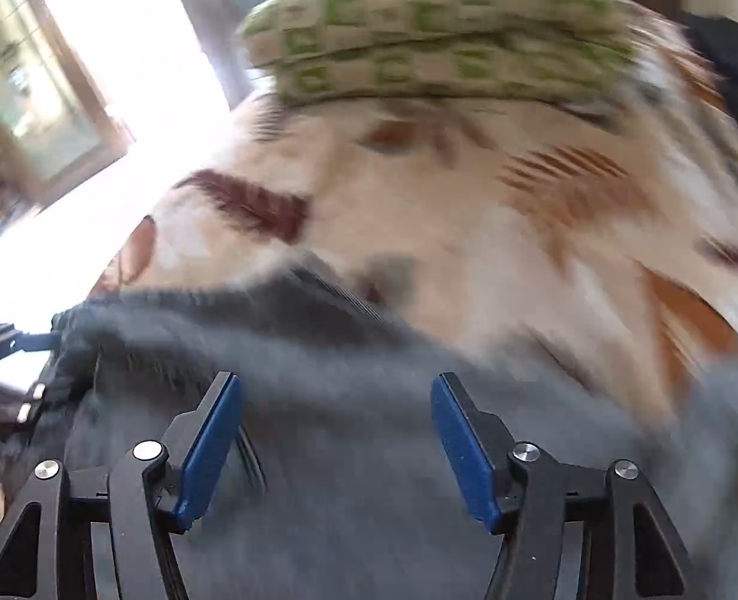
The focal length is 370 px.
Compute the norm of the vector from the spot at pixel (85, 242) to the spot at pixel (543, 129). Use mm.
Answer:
About 1496 mm
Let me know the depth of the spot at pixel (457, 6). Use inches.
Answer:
About 10.6 in
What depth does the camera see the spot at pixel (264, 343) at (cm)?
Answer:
About 17.8 cm
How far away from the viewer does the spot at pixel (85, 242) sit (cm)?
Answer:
About 109.6 cm
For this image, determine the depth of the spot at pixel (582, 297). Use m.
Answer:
About 0.168 m
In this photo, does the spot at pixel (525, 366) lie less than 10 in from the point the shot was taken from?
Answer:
Yes
